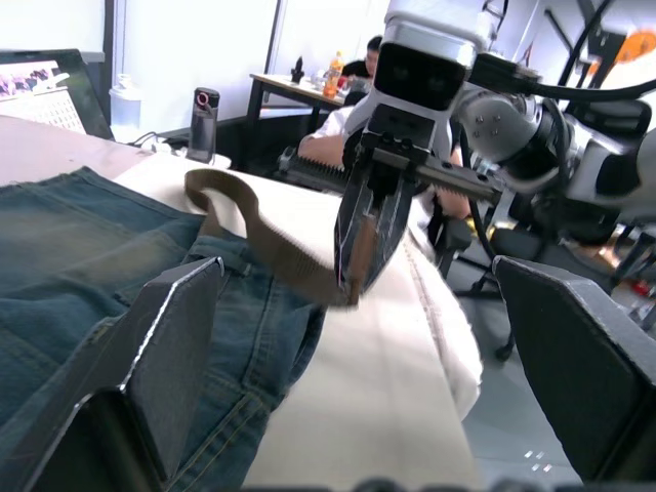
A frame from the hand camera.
From the camera's viewpoint, is the spot at pixel 259,439 closer in than the spot at pixel 605,230? Return a boolean. true
Let me know the depth of the spot at pixel 514,149. (Unit: centimeters) Leave out the unit. 30.7
Estimate, in the real 3D scene, the distance from the spot at pixel 135,466 to the spot at pixel 262,366. (Unit: centimeters) Leave out the unit. 20.7
Between the spot at pixel 135,466 and the spot at pixel 262,366, which is further from where the shot was taken? spot at pixel 262,366
Need depth of the spot at pixel 623,439 from the camera. (Unit: centimeters) Leave out the unit. 6.1
What distance is the spot at pixel 265,355 from the camera at? (Unit: centimeters) Leave out the unit. 27.5
